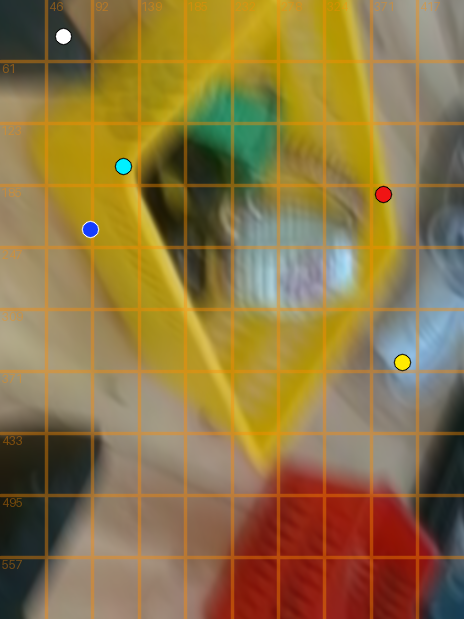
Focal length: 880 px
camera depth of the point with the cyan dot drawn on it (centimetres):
22.3
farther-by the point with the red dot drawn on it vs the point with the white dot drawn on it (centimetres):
25.3
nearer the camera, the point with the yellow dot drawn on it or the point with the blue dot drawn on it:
point with the blue dot drawn on it
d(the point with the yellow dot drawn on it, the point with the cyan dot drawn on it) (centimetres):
32.0
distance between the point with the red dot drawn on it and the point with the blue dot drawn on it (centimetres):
12.6
